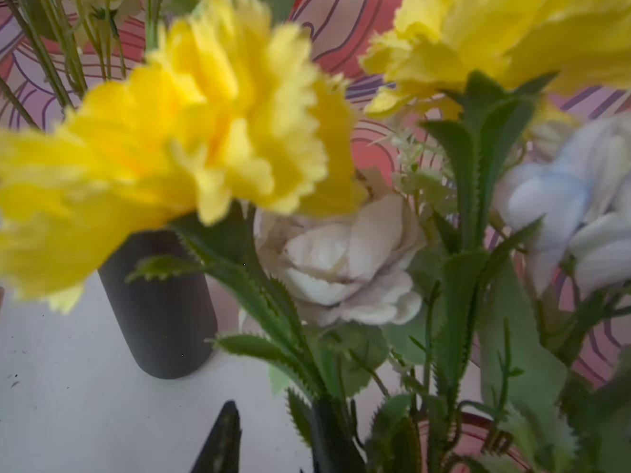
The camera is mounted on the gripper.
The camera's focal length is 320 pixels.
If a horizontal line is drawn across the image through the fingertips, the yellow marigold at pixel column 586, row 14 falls above it.
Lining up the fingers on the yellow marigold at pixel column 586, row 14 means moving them 65 millimetres to the right and 96 millimetres up.
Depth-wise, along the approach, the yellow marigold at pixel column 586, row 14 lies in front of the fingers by 17 millimetres.
